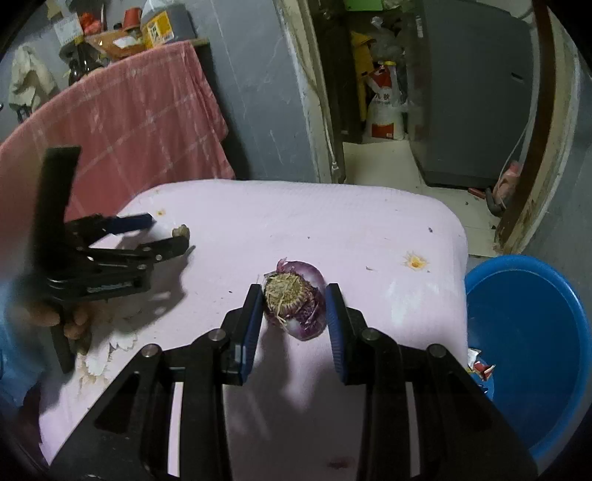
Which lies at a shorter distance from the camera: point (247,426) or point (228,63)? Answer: point (247,426)
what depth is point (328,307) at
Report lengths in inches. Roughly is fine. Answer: 4 inches
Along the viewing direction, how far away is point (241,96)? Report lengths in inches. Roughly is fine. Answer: 20 inches
